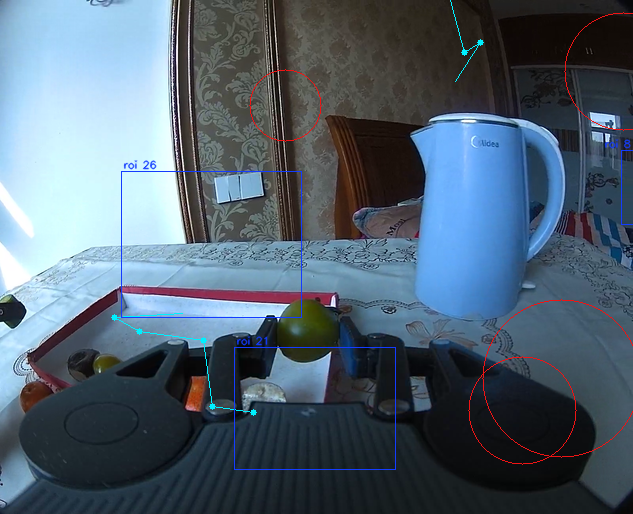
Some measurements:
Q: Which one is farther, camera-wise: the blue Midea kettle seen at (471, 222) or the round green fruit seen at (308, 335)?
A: the blue Midea kettle
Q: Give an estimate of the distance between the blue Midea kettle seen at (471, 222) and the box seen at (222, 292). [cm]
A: 30.0 centimeters
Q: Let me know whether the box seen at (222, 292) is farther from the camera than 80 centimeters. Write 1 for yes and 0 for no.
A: 0
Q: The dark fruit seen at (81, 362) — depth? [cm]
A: 22.0 centimeters
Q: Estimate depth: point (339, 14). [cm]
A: 109.6 centimeters
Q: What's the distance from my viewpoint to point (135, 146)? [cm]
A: 82.4 centimeters
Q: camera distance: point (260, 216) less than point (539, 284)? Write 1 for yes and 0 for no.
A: 0
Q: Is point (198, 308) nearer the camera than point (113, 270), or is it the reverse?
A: point (198, 308)
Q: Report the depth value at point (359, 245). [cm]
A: 58.2 centimeters
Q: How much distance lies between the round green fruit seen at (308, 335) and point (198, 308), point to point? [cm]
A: 26.4 centimeters
